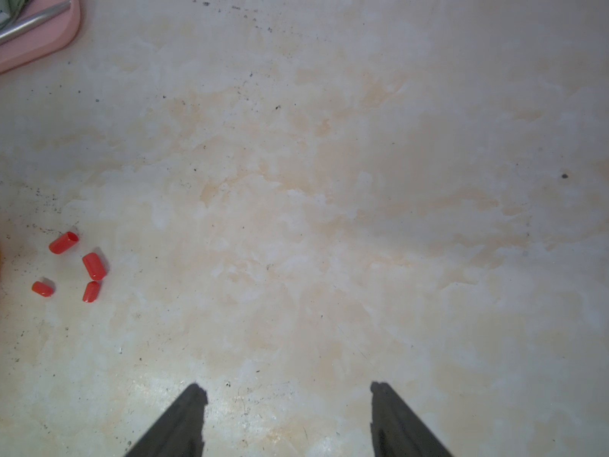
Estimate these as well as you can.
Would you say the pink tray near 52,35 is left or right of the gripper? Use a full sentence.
Horizontally, the pink tray near 52,35 is offset from the gripper to the left.
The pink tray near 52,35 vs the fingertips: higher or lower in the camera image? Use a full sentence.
The pink tray near 52,35 is higher in the camera image.
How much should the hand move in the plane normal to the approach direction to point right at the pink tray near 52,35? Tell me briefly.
It's 24.3 centimetres left and 14.5 centimetres up.
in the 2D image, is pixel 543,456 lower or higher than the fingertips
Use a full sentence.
Pixel 543,456 is lower in the 2D image.
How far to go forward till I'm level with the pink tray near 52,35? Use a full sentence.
The along-axis distance from the fingertips to the pink tray near 52,35 works out to 25.3 centimetres.
